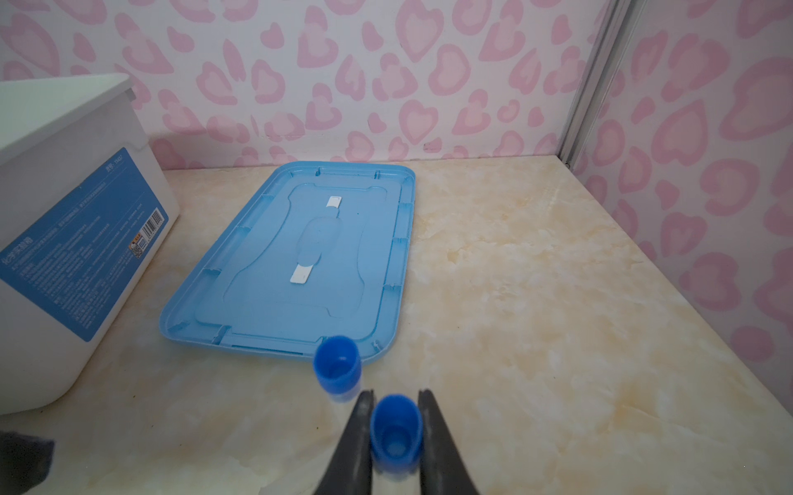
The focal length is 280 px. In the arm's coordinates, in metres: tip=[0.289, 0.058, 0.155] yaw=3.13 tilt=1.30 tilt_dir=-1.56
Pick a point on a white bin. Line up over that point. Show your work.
White bin: pixel (89, 208)
Going straight down, the gripper lands at: (391, 407)
Error right in the image ≈ -0.299 m
Error up in the image ≈ 0.192 m
Image right, in the arm's axes = (cos(yaw), sin(yaw)) = (cos(3.13), sin(3.13)) = (-1.000, 0.012)
Image up, in the arm's axes = (-sin(yaw), cos(yaw)) = (-0.012, -1.000)
Move = error right * image right + error up * image up = -0.299 * (-1.000, 0.012) + 0.192 * (-0.012, -1.000) = (0.297, -0.196) m
New position = tip + move = (0.289, 0.058) + (0.297, -0.196) = (0.586, -0.138) m
Distance to move = sqrt(0.297^2 + (-0.196)^2) = 0.356 m
Lined up to begin with (within 0.02 m)? 0.356 >= 0.02, so no
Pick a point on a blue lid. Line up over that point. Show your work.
Blue lid: pixel (298, 277)
Going straight down, the gripper lands at: (391, 407)
Error right in the image ≈ -0.115 m
Error up in the image ≈ 0.183 m
Image right, in the arm's axes = (cos(yaw), sin(yaw)) = (cos(3.13), sin(3.13)) = (-1.000, 0.012)
Image up, in the arm's axes = (-sin(yaw), cos(yaw)) = (-0.012, -1.000)
Move = error right * image right + error up * image up = -0.115 * (-1.000, 0.012) + 0.183 * (-0.012, -1.000) = (0.113, -0.184) m
New position = tip + move = (0.289, 0.058) + (0.113, -0.184) = (0.402, -0.126) m
Distance to move = sqrt(0.113^2 + (-0.184)^2) = 0.216 m
Lined up to begin with (within 0.02 m)? 0.216 >= 0.02, so no
